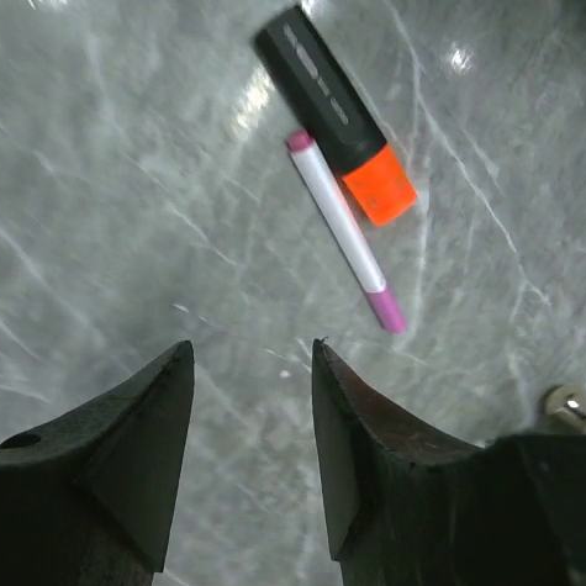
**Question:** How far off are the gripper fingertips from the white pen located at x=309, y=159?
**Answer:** 11.3 cm

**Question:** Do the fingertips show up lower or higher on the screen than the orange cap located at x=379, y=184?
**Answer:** lower

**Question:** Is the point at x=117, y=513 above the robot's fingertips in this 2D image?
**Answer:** no

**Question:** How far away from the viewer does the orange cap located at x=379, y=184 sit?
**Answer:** 23.1 cm

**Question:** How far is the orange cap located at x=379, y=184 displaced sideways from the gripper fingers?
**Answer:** right 5.8 cm

